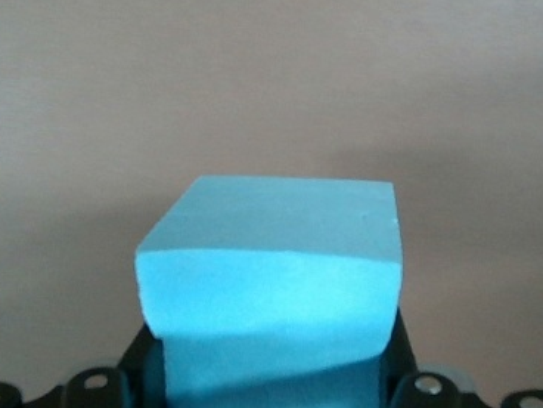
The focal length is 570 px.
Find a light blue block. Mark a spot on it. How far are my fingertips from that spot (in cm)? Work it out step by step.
Where the fingertips would meet: pixel (277, 350), depth ≈ 16.4 cm
Light blue block: pixel (270, 275), depth ≈ 12.7 cm
Forward = object depth − fingertip depth = 12.7 − 16.4 = -3.7 cm
Right of the fingertips ≈ 0.1 cm
Down from the fingertips ≈ -3.1 cm
Total distance = √(forward² + right² + down²) = √((-3.7)² + 0.1² + (-3.1)²) = 4.8 cm
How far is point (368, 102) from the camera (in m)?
0.30
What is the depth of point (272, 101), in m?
0.29
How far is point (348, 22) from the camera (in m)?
0.29
